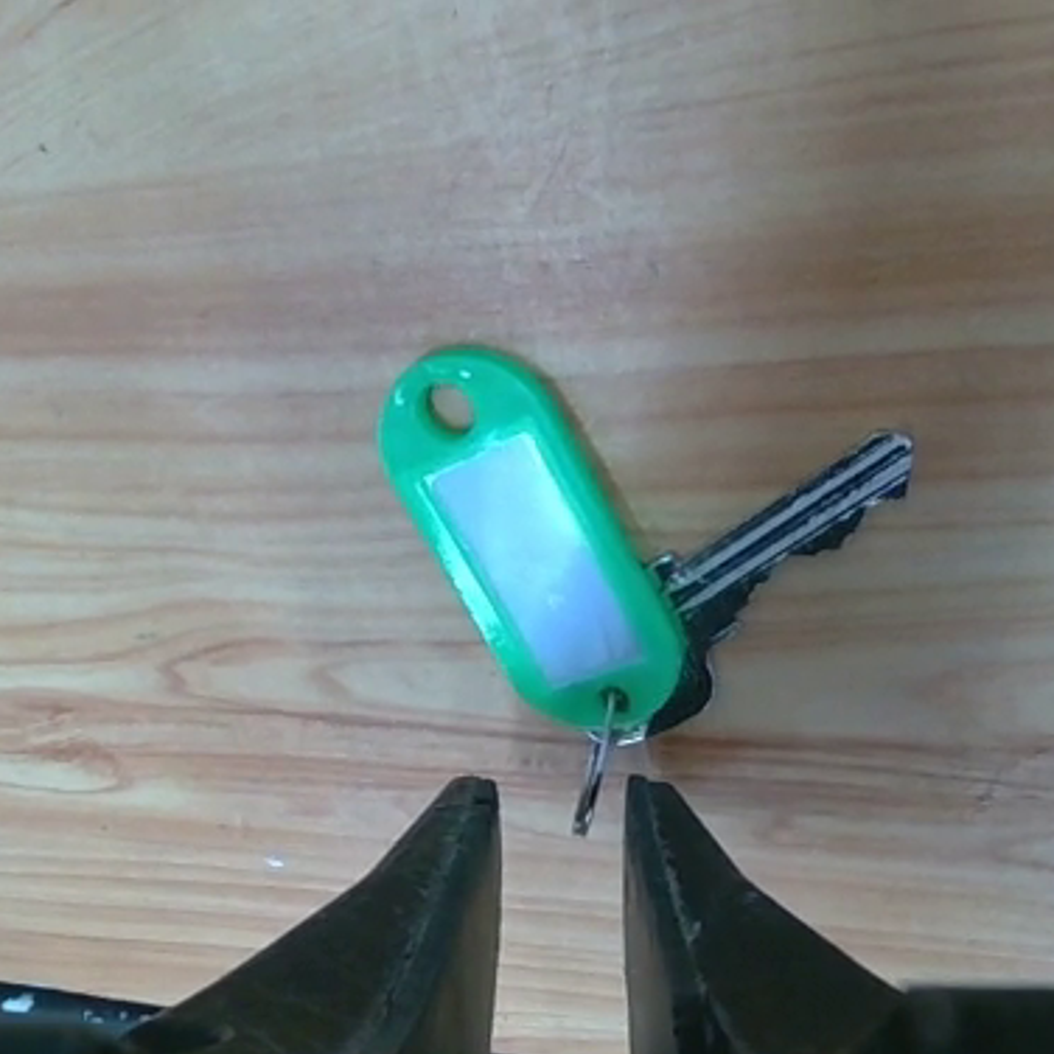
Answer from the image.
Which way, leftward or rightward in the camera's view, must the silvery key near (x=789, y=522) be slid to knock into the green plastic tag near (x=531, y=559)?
leftward

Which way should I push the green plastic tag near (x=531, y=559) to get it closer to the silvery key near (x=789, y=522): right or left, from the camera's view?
right

